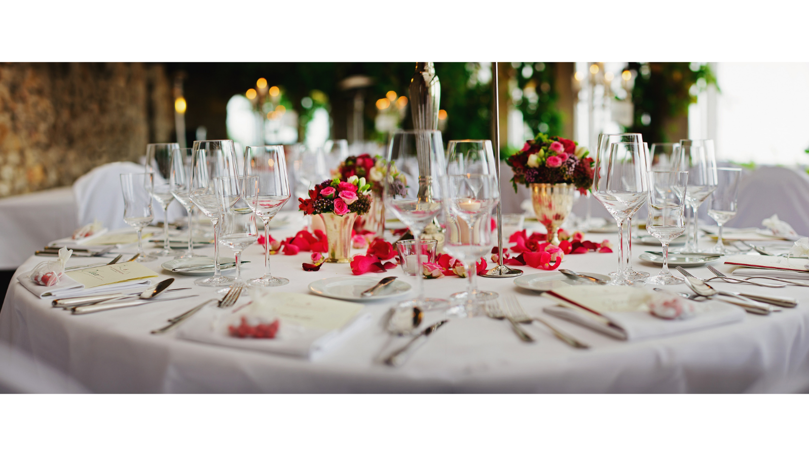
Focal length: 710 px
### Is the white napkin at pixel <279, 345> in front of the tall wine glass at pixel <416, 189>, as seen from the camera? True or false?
True.

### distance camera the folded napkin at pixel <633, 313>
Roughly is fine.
866 millimetres.

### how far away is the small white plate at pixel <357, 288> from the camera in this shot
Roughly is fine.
1013 millimetres.

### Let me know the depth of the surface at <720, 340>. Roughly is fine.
822 millimetres.

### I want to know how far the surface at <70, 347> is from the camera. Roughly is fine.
905 millimetres.

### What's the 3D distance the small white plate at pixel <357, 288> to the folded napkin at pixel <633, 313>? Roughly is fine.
377 millimetres.

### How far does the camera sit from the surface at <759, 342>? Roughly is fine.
837 millimetres.

